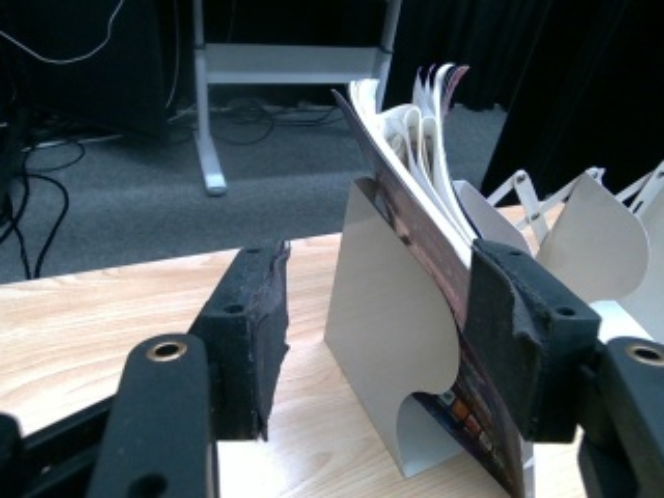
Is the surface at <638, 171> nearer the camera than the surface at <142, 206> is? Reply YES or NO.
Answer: YES
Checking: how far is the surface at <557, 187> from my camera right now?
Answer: approx. 1.54 meters
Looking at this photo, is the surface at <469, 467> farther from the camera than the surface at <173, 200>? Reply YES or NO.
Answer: NO
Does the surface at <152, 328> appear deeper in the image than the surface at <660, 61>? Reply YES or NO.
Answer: NO
